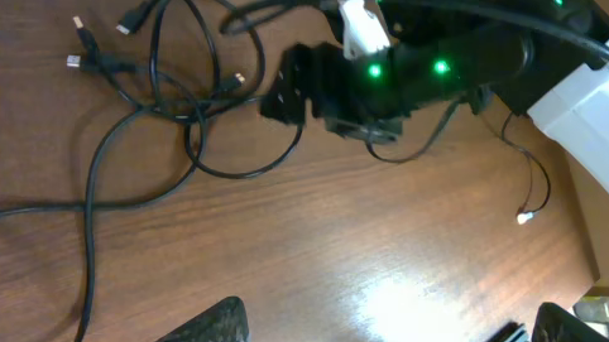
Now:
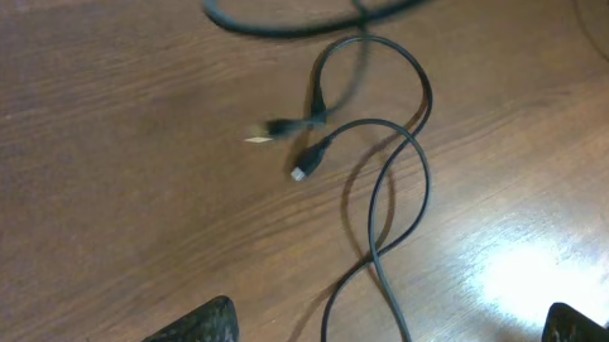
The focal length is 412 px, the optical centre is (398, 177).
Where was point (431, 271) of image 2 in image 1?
[311, 286]
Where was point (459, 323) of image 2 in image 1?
[329, 339]
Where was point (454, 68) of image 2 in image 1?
hidden
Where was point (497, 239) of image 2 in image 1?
[376, 265]
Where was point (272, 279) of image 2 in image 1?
[149, 272]
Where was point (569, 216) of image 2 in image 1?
[440, 254]
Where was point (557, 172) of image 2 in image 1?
[436, 214]
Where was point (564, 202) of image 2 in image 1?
[438, 241]
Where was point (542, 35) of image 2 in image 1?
hidden
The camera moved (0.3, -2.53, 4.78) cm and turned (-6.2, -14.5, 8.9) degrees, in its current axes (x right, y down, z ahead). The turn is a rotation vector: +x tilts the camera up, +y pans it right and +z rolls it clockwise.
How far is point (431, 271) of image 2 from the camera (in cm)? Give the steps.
Match in image 1: (311, 286)
Lens distortion: small
With the camera's turn undone = (311, 286) rotated by (6.2, 14.5, -8.9) degrees = (431, 242)
Disparity in y = 242 - 271 = -29 px
Pixels from centre = 242 - 177 = 65 px
Depth = (focal length · move down - pixels from centre · move ahead) / disparity = (412 · (-2.53) - 65 · 4.78) / (-29) = (-1042.36 - 310.7) / (-29) = -1353.06 / (-29) = 46.7 cm
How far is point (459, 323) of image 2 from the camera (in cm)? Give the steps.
Match in image 1: (329, 339)
Lens distortion: small
With the camera's turn undone = (329, 339) rotated by (6.2, 14.5, -8.9) degrees = (456, 289)
Disparity in y = 289 - 323 = -34 px
Pixels from centre = 289 - 177 = 112 px
Depth = (focal length · move down - pixels from centre · move ahead) / disparity = (412 · (-2.53) - 112 · 4.78) / (-34) = (-1042.36 - 535.36) / (-34) = -1577.72 / (-34) = 46.4 cm
